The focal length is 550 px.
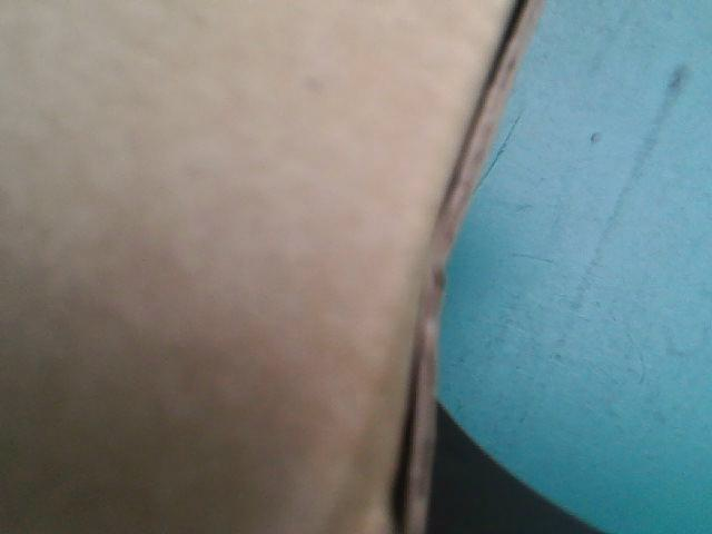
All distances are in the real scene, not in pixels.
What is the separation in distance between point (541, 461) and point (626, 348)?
61 millimetres

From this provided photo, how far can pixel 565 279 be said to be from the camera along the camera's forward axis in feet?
0.760

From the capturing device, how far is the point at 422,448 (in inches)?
3.13

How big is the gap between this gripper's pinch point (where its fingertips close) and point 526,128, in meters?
0.147

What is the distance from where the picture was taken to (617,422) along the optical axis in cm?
23.7

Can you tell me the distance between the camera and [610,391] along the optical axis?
0.772 feet

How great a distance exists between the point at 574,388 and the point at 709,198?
9.4cm

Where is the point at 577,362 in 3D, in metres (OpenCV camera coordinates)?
(0.095, 0.051, 0.235)

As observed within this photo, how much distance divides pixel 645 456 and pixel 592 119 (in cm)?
14.5

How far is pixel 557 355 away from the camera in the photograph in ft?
0.774

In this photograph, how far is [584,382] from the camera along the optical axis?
0.775 ft

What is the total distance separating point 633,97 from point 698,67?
2.6 cm

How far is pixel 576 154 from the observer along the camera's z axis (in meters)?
0.225

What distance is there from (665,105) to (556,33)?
0.051m

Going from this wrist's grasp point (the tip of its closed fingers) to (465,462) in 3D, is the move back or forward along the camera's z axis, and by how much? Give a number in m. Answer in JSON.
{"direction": "back", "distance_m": 0.046}

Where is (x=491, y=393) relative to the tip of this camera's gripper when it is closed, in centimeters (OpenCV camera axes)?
(5.8, 3.4, 11.9)

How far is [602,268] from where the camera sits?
0.229 meters

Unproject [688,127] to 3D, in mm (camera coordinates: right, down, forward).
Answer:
(131, -45, 219)

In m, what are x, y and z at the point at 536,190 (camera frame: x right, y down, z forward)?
(0.075, -0.021, 0.229)

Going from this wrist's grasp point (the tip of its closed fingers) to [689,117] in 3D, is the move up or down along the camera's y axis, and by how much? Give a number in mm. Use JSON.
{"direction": "up", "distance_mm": 81}

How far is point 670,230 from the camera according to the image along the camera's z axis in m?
0.224

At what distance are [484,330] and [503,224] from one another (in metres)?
0.047
